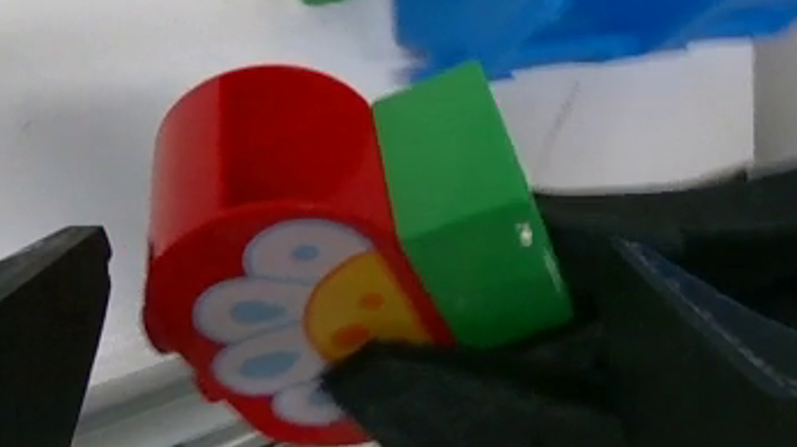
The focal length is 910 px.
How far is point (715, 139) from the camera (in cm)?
66.3
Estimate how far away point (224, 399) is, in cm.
14.6
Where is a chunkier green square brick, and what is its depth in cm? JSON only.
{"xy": [468, 224], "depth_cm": 12.5}
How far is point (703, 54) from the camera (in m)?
0.643
